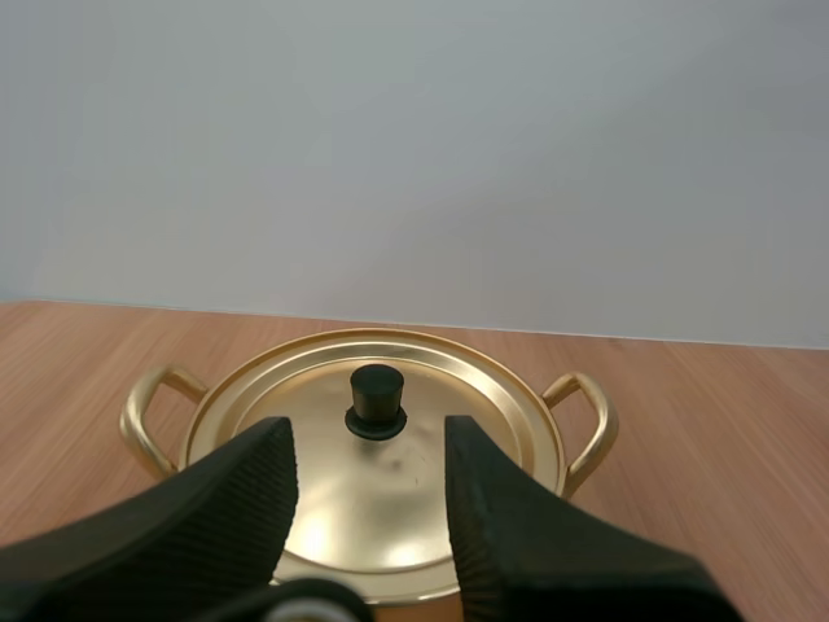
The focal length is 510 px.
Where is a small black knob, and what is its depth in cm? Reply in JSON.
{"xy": [376, 417], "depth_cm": 22.0}
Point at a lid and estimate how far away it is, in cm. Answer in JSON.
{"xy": [364, 495], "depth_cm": 18.8}
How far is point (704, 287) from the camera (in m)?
0.44
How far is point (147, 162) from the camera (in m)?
0.37
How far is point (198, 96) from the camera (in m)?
0.35
